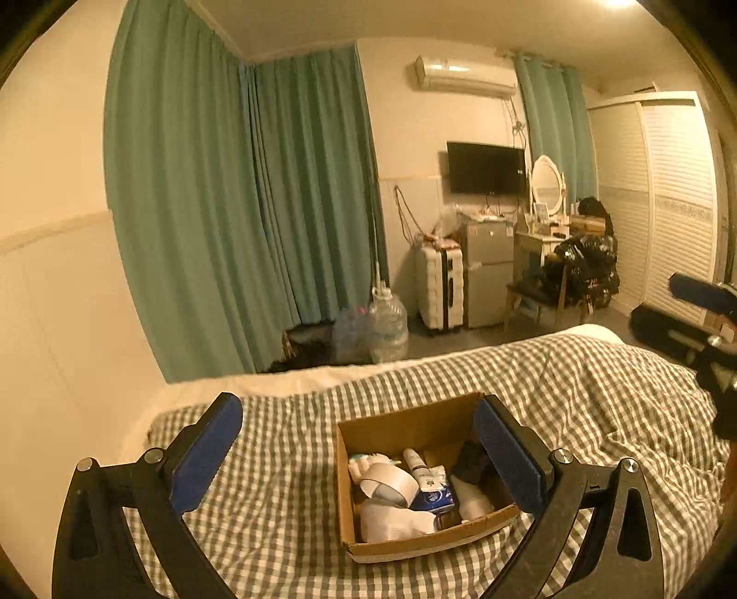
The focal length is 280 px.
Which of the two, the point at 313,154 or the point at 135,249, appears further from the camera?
the point at 313,154

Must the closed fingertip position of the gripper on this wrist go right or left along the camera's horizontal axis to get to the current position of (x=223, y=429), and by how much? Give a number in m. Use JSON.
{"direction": "left", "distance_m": 0.048}

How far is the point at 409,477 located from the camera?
0.311 metres

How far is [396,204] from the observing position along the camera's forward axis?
82.89 inches

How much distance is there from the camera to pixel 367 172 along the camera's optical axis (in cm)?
206.0

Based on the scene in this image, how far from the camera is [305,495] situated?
367mm

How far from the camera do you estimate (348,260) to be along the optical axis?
7.535 feet

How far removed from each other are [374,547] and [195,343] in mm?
1101

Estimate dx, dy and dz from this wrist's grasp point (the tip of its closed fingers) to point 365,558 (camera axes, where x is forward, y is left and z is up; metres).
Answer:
(0.104, -0.009, -0.241)

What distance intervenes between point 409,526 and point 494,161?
2.452 metres

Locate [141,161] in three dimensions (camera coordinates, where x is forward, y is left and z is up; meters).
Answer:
(0.676, 0.770, 0.552)

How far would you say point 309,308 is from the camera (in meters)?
2.442

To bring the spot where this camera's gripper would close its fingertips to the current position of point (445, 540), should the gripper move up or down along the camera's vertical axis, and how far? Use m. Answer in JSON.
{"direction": "down", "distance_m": 0.206}

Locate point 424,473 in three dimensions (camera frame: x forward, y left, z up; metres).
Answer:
(0.344, -0.094, -0.220)

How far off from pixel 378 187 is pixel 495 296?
1226mm

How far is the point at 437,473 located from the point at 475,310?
183.0cm

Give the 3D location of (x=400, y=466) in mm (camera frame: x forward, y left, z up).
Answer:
(397, -69, -237)

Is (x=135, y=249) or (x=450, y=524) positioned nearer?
(x=450, y=524)

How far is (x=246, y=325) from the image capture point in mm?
1639

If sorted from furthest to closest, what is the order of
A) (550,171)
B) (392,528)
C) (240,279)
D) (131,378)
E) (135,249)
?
(550,171) > (240,279) > (135,249) > (131,378) > (392,528)

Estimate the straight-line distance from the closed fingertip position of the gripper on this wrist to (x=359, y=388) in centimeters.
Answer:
44.9

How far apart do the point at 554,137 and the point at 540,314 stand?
165.6 centimetres

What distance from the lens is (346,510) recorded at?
0.930 feet

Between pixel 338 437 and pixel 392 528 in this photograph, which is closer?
pixel 392 528

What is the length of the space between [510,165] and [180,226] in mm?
2377

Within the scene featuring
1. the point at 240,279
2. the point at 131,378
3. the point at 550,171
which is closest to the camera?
the point at 131,378

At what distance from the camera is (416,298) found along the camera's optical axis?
2379 millimetres
